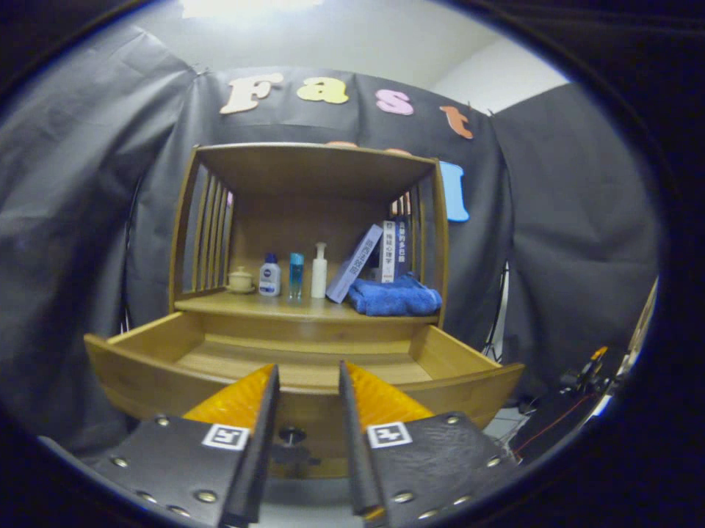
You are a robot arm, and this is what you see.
Where along the depth axis is pixel column 175, row 402, counting from the camera?
Answer:
0.144 m.
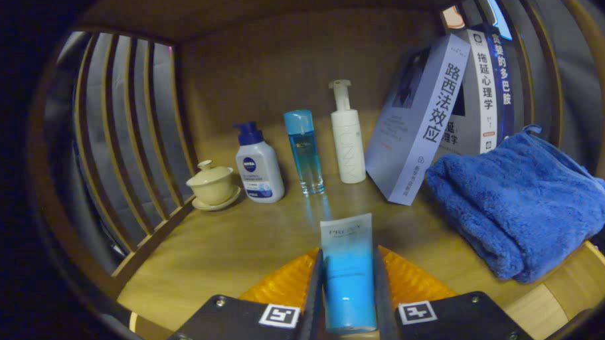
Where along the depth axis is pixel column 308, row 123, counting from the camera?
Answer:
0.303 m.
